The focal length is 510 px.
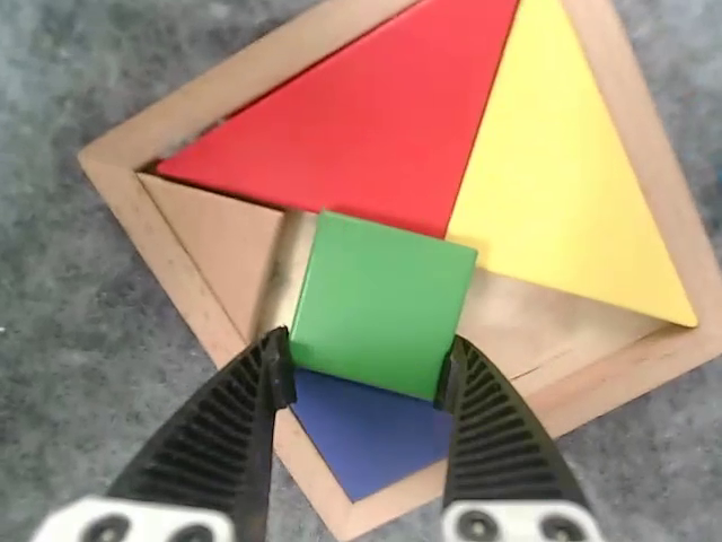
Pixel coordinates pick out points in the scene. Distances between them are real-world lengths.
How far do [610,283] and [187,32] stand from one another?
0.12m

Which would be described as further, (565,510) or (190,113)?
(190,113)

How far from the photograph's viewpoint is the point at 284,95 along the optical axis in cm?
11.7

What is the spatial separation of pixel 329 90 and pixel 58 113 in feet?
0.21

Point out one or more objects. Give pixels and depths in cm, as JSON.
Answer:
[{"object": "green square", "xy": [381, 302], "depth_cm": 11.6}, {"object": "red triangle", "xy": [361, 124], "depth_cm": 11.8}, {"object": "tray", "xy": [225, 104], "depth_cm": 11.9}]

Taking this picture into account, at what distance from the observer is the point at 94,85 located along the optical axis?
120mm

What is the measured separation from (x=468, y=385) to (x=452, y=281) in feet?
0.08

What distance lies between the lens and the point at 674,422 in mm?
147

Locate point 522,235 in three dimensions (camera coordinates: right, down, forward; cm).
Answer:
(3.7, -0.9, 12.4)

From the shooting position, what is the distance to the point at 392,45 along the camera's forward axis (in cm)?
11.6

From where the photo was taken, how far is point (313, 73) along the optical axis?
11.7cm

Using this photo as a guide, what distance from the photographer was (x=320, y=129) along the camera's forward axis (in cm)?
11.8

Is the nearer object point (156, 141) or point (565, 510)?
point (565, 510)

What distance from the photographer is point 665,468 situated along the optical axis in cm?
15.0

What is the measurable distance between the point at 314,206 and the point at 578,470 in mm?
108

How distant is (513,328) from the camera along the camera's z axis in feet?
0.43

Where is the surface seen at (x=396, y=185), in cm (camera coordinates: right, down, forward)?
(0.6, -2.0, 12.0)

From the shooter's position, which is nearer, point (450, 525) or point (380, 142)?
point (450, 525)
